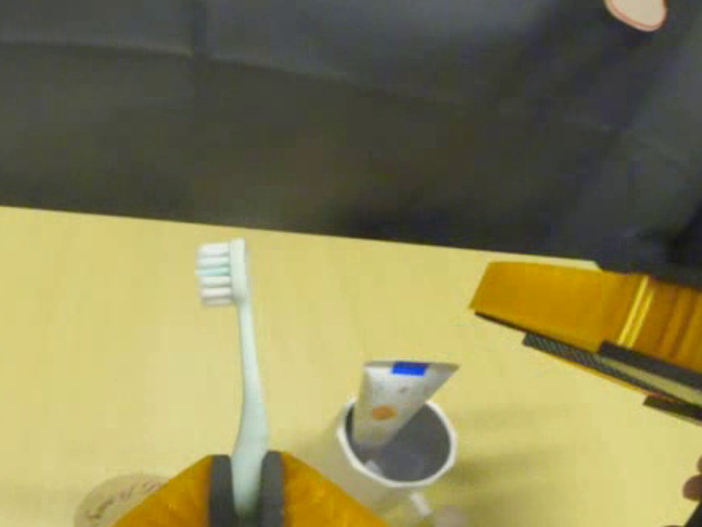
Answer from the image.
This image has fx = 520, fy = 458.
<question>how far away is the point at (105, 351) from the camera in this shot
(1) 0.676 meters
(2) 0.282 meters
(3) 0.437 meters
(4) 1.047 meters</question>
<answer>3</answer>
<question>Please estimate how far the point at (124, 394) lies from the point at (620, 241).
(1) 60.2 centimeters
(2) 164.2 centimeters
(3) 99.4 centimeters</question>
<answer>3</answer>
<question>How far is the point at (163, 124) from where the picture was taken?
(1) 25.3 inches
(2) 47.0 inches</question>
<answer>1</answer>
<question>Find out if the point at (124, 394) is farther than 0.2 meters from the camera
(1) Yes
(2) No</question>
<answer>1</answer>
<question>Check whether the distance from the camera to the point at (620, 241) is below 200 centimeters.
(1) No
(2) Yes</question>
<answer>2</answer>
